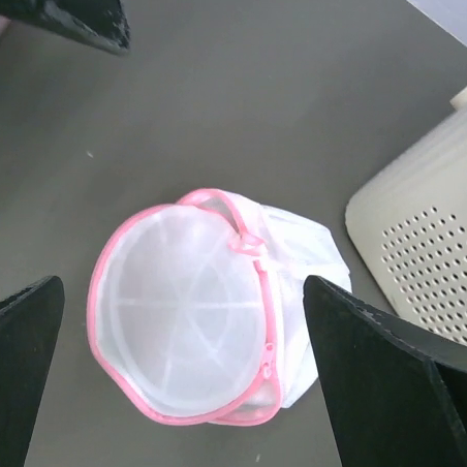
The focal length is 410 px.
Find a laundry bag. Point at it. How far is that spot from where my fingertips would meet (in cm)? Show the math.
Where the fingertips would meet: pixel (183, 284), depth ≈ 14.9 cm
Laundry bag: pixel (198, 332), depth ≈ 30.3 cm
Ahead = object depth − fingertip depth = 30.3 − 14.9 = 15.4 cm
Right of the fingertips ≈ 0.8 cm
Down from the fingertips ≈ 5.7 cm
Straight-line distance = √(ahead² + right² + down²) = √(15.4² + 0.8² + 5.7²) = 16.4 cm
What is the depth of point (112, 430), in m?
0.32
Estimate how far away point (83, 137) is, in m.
0.39
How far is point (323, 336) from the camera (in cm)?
12.8
